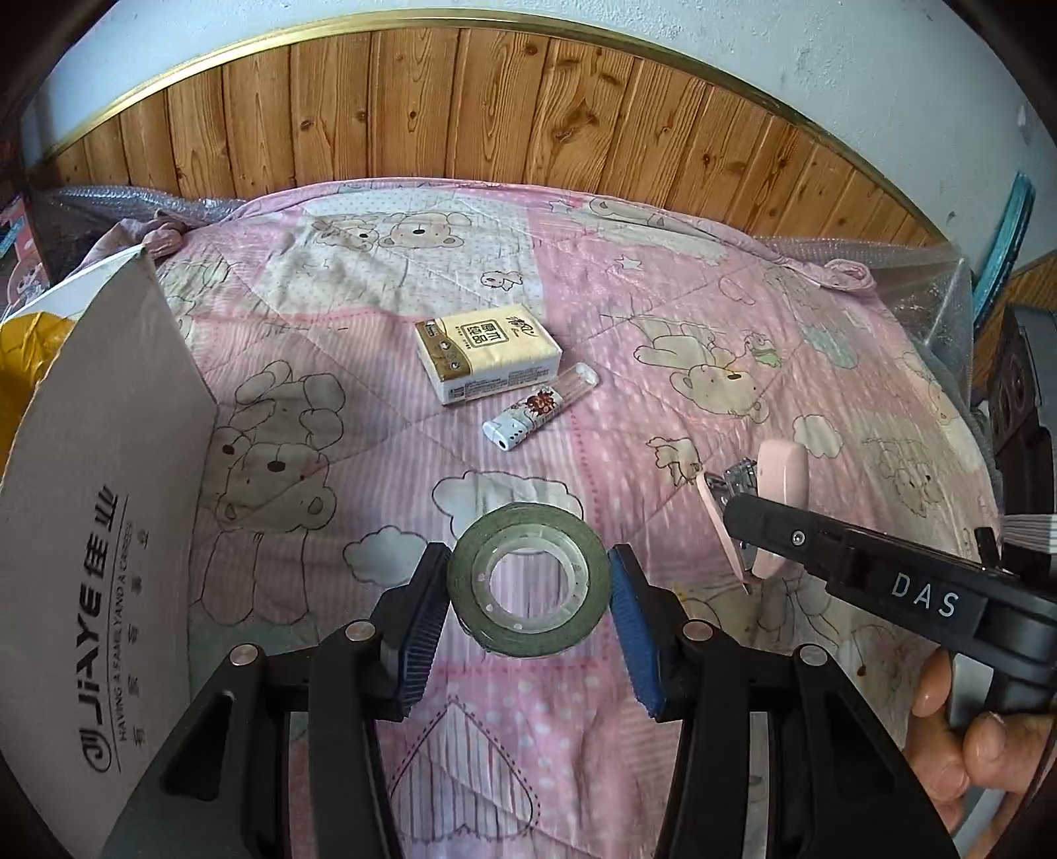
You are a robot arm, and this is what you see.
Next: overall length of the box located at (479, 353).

The estimate for the length of the box located at (479, 353) is 0.078 meters.

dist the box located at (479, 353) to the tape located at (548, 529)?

Taking depth into account, the box located at (479, 353) and the tape located at (548, 529) are 0.130 meters apart.

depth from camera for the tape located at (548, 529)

The tape located at (548, 529) is at a depth of 0.125 meters.

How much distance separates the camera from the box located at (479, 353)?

The depth of the box located at (479, 353) is 0.223 meters.

